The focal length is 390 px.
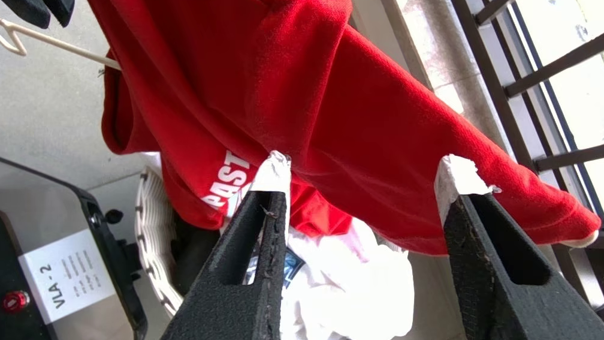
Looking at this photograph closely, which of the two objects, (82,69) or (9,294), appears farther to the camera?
(82,69)

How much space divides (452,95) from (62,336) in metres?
0.706

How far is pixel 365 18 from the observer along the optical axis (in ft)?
2.721

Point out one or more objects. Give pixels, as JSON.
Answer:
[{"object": "garment", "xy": [331, 83]}]

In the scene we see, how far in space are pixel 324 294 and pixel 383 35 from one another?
1.704 feet

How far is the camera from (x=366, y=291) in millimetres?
510

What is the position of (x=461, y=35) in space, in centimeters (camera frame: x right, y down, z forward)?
(28.8, -24.4, 68.7)

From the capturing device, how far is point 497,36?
636mm

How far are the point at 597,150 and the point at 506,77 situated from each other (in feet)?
0.625

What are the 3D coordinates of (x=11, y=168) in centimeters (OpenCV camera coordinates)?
(-42.3, -0.1, 60.3)

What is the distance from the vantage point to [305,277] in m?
0.530

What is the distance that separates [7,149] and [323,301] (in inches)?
29.65

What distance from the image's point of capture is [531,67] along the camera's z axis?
0.646 meters

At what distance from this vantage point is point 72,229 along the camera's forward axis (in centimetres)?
58.6

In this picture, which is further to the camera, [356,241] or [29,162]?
[29,162]

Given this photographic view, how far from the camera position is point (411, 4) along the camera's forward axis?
2.239 ft

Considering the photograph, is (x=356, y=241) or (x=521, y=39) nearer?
(x=356, y=241)

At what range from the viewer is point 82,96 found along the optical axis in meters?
0.882
